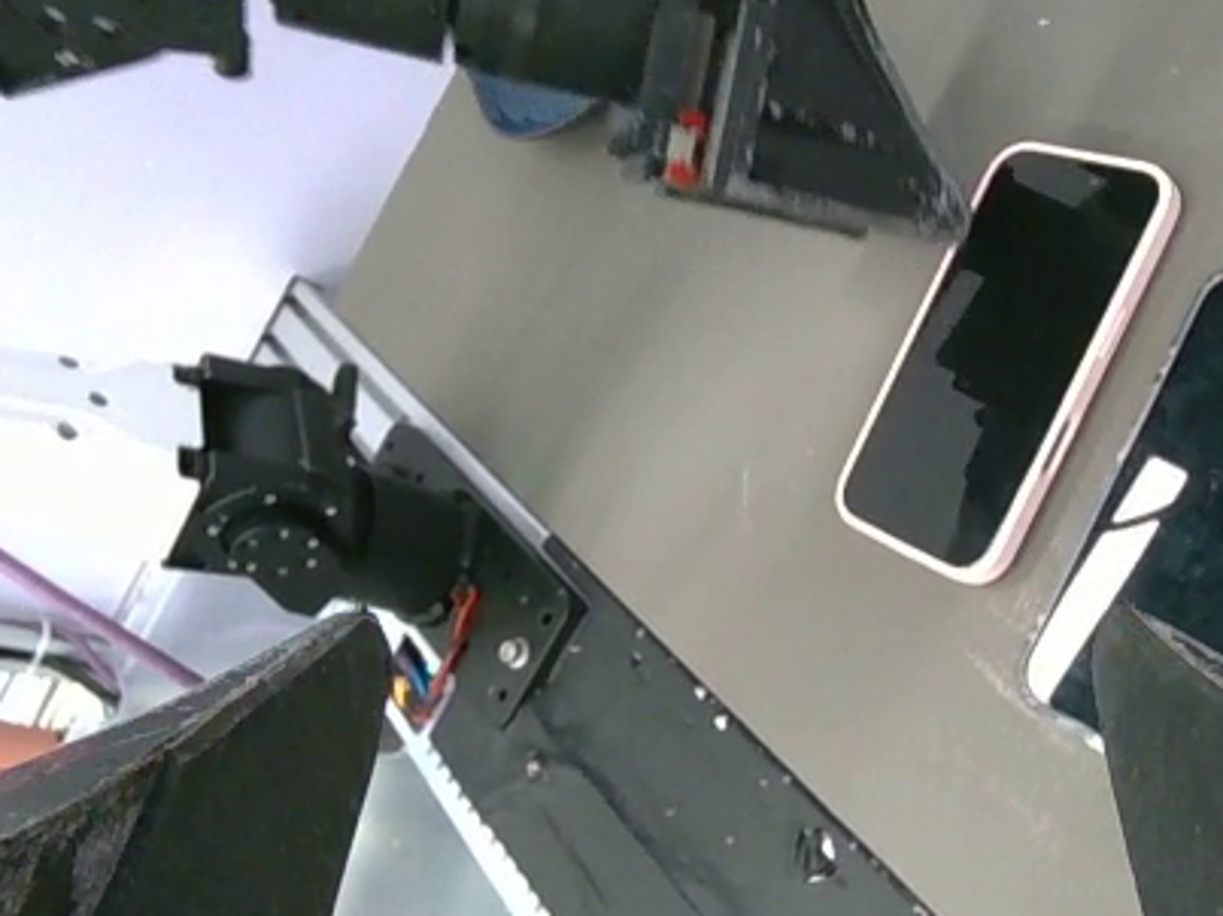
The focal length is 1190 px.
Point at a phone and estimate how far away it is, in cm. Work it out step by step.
Position in the image: (996, 371)
Edge pixels: (906, 557), (1101, 156)
Span in the image = sqrt((1101 - 906)^2 + (557 - 156)^2) = 446 px
Actual span ≈ 15.2 cm
Depth = focal length * actual span / span in the image = 1190 * 15.2 / 446 = 40.6 cm
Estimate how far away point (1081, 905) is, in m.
0.348
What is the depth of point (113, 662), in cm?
79.8
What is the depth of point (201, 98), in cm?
71.0
